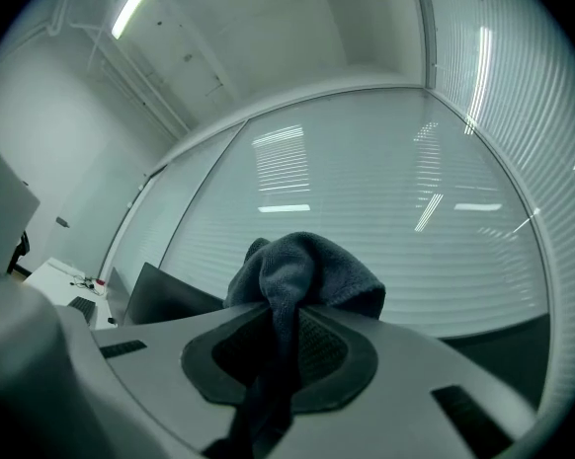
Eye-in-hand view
From the viewpoint of this photo, the spot at pixel (x=233, y=146) is 0.841 meters away.
Along the camera's viewing axis, the spot at pixel (x=210, y=172) is 0.766 meters out.
The spot at pixel (x=354, y=118) appears at a camera distance of 0.536 meters.
